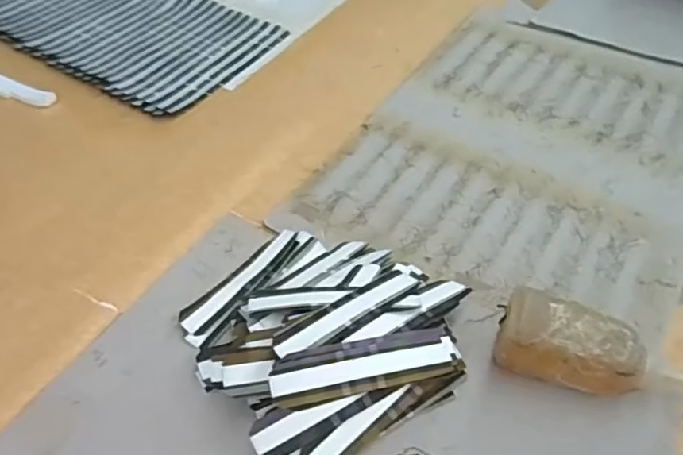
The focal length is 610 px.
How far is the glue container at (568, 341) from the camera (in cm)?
47.7
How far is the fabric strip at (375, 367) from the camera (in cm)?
45.7
